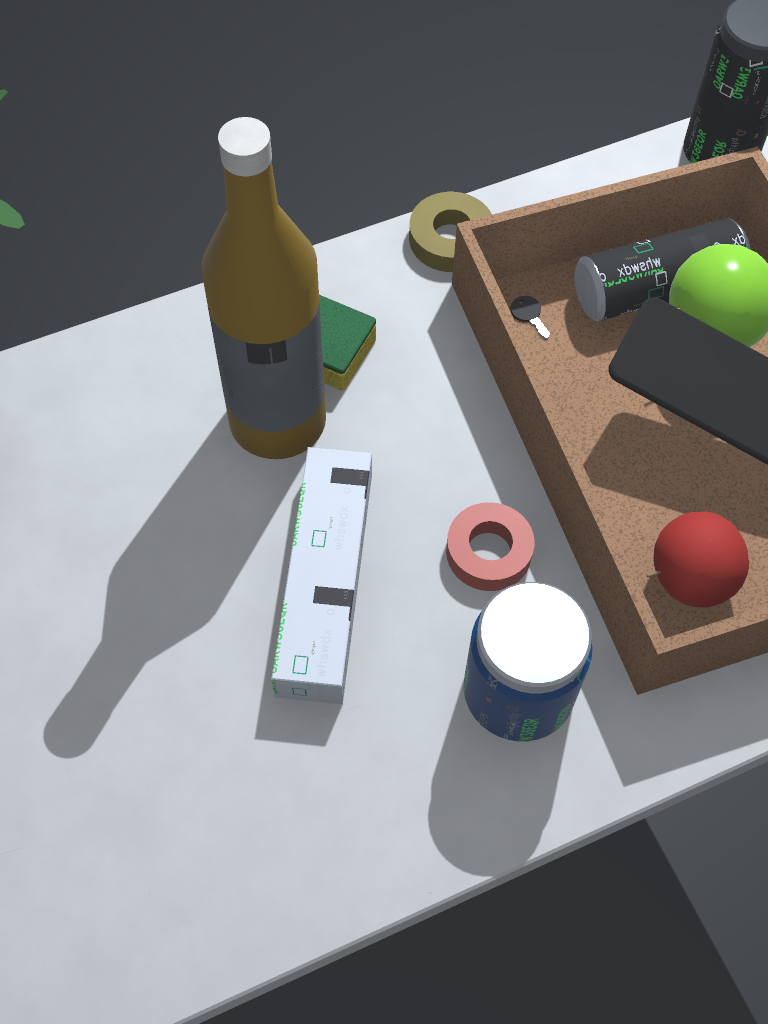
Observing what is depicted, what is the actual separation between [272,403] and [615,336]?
0.987 ft

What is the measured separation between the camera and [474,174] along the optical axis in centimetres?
207.5

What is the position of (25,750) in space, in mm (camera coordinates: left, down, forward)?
(244, 163, 885)

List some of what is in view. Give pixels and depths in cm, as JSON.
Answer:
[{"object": "bottle", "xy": [264, 305], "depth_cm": 83.0}]

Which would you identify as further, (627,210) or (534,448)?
(627,210)

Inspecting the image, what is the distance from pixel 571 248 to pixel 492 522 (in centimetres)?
26.8

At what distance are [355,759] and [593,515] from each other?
23.3 centimetres

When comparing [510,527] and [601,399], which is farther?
[601,399]

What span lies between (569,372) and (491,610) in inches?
11.15

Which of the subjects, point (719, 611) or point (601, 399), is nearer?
point (719, 611)

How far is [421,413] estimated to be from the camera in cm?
101.7

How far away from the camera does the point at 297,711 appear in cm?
89.9

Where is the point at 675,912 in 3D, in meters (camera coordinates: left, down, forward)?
(-0.344, 0.472, 1.529)

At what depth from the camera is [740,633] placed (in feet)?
2.825

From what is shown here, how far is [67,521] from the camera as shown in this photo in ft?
3.179

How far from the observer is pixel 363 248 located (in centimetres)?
109.5

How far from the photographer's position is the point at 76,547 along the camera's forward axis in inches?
37.74

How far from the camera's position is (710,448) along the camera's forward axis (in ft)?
3.281
